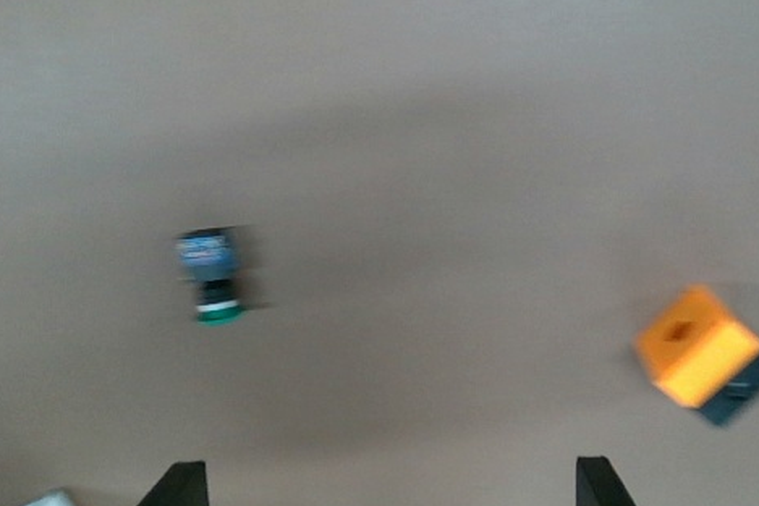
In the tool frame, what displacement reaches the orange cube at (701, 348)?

21.1 centimeters right, 5.3 centimeters down, 29.0 centimeters forward.

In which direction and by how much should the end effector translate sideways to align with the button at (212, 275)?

16.8 centimeters left.

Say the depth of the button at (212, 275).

51.4 centimeters.

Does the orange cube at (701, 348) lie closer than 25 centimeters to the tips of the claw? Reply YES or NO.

NO.

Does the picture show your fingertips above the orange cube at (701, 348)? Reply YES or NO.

NO.

